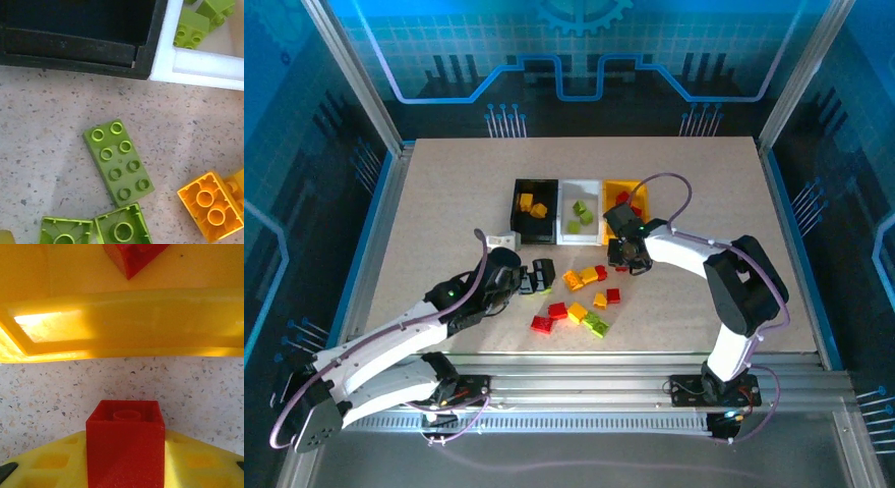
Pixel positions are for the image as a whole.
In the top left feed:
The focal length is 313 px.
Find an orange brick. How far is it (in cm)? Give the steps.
Pixel: (212, 206)
Opposite edges: (195, 179), (229, 235)
Size in pixels = √((229 − 195)² + (235 − 179)²) = 66 px
Actual size ≈ 4.9 cm
Distance = focal length × actual size / size in pixels = 313 × 4.9 / 66 = 23.2 cm
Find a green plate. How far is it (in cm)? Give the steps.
Pixel: (118, 161)
Opposite edges: (99, 171), (136, 153)
Size in pixels = √((136 − 99)² + (171 − 153)²) = 41 px
Actual size ≈ 3.2 cm
Distance = focal length × actual size / size in pixels = 313 × 3.2 / 41 = 24.4 cm
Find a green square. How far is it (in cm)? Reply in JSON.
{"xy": [122, 232], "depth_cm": 21.3}
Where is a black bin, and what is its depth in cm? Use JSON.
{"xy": [69, 50], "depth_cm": 22.2}
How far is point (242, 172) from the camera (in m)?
0.25
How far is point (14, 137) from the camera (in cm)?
22.3
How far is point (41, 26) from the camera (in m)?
0.26
